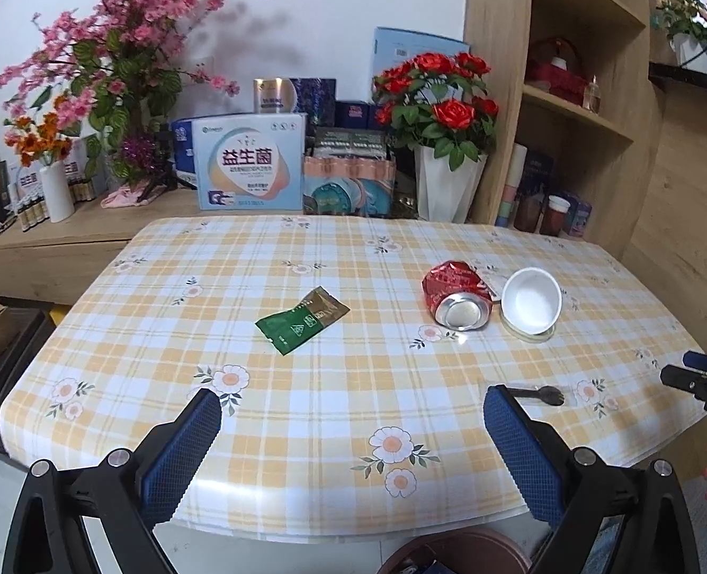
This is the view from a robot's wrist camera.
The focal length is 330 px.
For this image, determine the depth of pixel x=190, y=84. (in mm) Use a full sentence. Pixel x=190, y=84 appears at a camera distance of 802 millimeters.
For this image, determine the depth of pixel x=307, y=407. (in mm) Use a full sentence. Pixel x=307, y=407 appears at a camera distance of 295 millimeters.
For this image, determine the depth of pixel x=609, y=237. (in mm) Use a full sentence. Pixel x=609, y=237 appears at a camera distance of 751 millimeters.
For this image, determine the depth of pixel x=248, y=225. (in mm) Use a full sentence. Pixel x=248, y=225 appears at a camera distance of 627 millimeters.
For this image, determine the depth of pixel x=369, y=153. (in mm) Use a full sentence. Pixel x=369, y=153 appears at a camera distance of 762 millimeters.
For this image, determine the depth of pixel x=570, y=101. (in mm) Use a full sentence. Pixel x=570, y=101 appears at a camera distance of 687 millimeters.
